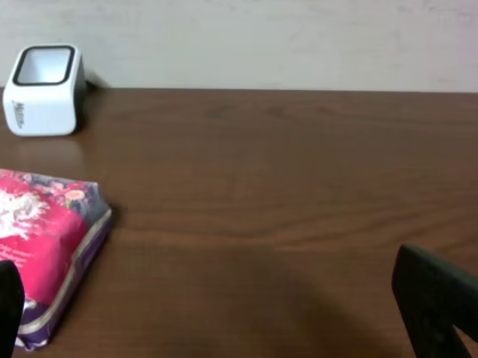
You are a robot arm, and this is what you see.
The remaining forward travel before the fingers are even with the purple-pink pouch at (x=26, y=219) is 6 in.
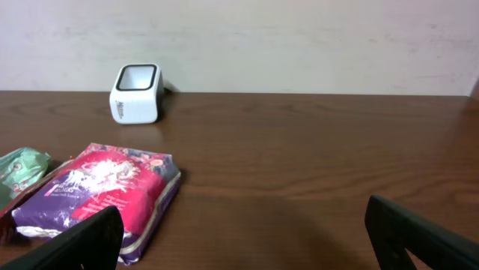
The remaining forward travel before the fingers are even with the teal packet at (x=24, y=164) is 8 in.
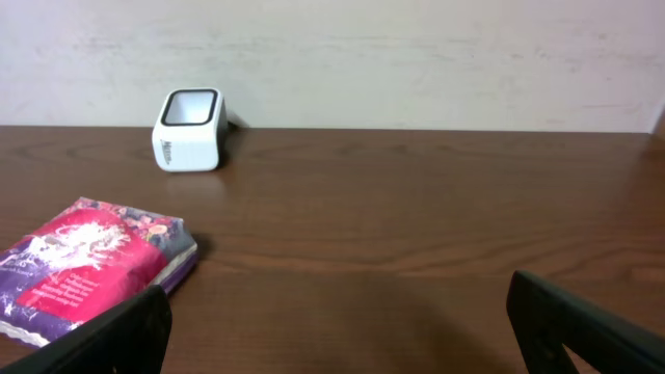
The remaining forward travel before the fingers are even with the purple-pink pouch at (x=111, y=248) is 6 in.
